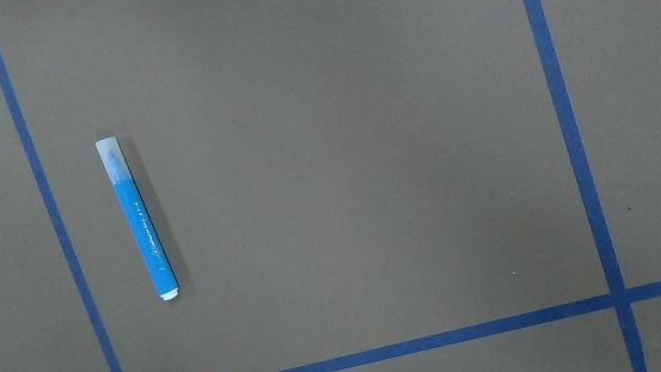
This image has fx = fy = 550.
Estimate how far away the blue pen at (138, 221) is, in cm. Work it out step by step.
Real span ~ 13.3 cm
Edges: (104, 139), (171, 298)
Apparent span = sqrt((171 - 104)**2 + (298 - 139)**2) = 173 px
Distance = focal length * real span / apparent span = 550 * 13.3 / 173 = 42.3 cm
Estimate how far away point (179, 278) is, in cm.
43.6
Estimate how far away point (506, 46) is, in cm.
36.1
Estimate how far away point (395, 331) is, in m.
0.41
